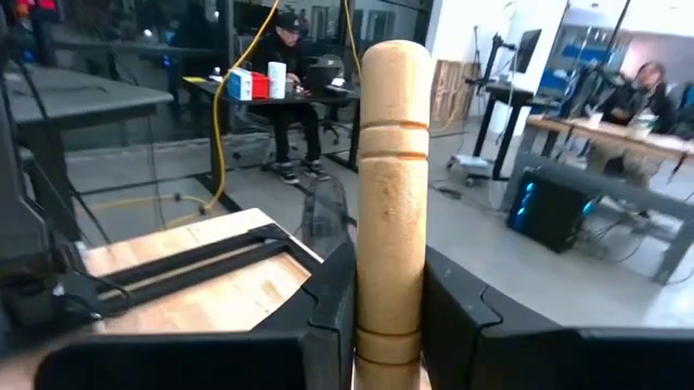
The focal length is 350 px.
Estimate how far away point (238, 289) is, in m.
0.574
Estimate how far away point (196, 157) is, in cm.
326.2
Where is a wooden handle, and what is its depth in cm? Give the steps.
Pixel: (398, 66)
Endpoints: (359, 214), (425, 217)
Size in pixels = sqrt((425 - 359)**2 + (217 - 214)**2) = 66 px
Physical size ~ 1.6 cm
Distance from the camera = focal length * physical size / size in pixels = 350 * 1.6 / 66 = 8.5 cm
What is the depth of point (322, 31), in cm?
356.6
